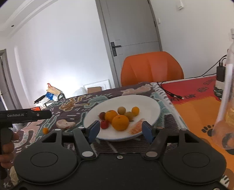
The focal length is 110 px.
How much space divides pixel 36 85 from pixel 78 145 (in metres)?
2.583

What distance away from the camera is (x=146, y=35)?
1502 millimetres

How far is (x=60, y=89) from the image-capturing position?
1892 millimetres

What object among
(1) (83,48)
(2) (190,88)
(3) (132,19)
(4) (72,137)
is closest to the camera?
(4) (72,137)

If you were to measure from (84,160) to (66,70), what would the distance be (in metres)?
2.021

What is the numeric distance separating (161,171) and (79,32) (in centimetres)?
196.5

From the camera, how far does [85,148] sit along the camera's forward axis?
62 millimetres

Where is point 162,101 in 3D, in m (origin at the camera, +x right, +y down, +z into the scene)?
(0.139, 0.017, 0.339)

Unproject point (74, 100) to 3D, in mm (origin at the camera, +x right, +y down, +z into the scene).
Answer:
(-243, 22, 556)

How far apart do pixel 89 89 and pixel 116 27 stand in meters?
1.124

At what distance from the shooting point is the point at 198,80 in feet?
1.528

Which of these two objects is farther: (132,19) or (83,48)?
(83,48)

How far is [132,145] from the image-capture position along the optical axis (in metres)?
0.213

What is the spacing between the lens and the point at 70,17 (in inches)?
54.80

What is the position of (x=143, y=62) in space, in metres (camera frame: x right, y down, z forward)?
(0.179, -0.263, 0.801)

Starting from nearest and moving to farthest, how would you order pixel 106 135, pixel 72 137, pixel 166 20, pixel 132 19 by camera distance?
pixel 72 137
pixel 106 135
pixel 166 20
pixel 132 19

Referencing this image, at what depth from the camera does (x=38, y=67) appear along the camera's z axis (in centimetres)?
173.0

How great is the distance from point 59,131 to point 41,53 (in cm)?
233.6

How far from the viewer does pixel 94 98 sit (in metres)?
0.508

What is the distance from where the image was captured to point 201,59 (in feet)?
2.297

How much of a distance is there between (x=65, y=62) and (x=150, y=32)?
1.545 metres

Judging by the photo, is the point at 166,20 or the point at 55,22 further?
the point at 55,22

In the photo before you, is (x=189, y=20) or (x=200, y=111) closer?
(x=200, y=111)
